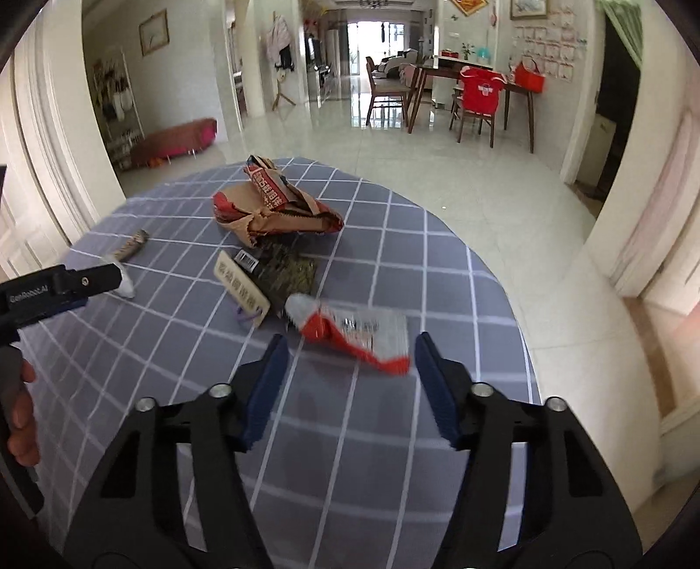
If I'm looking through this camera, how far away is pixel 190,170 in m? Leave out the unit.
2.14
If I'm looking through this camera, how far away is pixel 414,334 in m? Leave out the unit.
0.15
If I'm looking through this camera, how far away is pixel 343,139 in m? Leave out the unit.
2.36
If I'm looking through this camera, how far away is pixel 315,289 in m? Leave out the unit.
0.18
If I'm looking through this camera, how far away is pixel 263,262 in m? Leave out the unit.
0.17
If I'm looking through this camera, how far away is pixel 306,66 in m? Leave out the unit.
3.50
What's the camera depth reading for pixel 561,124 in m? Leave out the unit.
1.70
